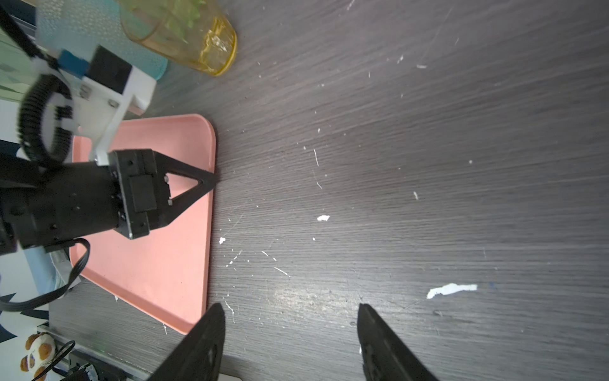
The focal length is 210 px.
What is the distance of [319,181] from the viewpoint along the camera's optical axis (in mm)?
208

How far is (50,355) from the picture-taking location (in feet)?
1.51

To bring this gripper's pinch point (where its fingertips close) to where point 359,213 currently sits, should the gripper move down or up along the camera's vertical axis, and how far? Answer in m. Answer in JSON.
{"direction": "up", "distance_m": 0.032}

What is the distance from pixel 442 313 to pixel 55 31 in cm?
43.5

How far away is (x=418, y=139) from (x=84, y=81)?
0.27 metres

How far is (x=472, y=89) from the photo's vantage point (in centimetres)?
15.6

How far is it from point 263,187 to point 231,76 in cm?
13.6

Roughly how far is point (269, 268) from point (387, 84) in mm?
203

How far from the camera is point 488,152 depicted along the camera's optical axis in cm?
15.2

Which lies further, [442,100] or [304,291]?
[304,291]

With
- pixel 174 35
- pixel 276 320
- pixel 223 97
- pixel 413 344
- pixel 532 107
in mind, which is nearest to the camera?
pixel 532 107

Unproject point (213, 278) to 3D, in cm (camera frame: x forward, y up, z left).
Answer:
(27.2, -10.3, 10.2)

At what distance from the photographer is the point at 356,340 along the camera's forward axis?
192 millimetres

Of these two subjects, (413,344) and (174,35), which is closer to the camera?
(413,344)

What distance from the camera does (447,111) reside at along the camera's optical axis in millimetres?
163

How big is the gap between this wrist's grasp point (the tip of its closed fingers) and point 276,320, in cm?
15.8

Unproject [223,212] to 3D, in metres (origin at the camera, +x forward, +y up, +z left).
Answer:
(0.264, -0.024, 0.086)

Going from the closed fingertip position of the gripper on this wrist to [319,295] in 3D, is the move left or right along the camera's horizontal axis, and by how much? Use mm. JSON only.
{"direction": "right", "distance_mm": 27}

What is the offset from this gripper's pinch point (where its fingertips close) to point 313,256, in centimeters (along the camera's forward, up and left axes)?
(11.6, -0.9, -2.1)

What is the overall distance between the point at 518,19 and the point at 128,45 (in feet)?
1.26

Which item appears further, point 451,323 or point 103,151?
point 103,151

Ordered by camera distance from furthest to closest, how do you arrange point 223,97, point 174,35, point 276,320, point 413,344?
point 223,97, point 276,320, point 174,35, point 413,344

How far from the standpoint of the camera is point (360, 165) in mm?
191

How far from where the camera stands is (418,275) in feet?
0.56

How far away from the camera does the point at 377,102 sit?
0.608 feet

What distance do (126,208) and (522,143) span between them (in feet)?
0.97

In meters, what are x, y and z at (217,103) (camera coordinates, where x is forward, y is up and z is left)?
(0.270, 0.104, 0.096)
